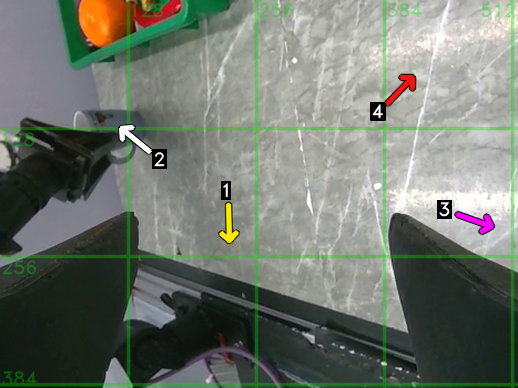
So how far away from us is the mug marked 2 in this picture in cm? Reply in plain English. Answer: I'd say 64.9cm.
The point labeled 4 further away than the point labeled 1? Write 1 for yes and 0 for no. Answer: 0
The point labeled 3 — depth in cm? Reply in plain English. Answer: Approximately 30.3cm.
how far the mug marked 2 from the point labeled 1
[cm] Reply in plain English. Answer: Best guess: 24.1cm.
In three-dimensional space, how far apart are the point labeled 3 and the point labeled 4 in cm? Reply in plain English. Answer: Around 12.4cm.
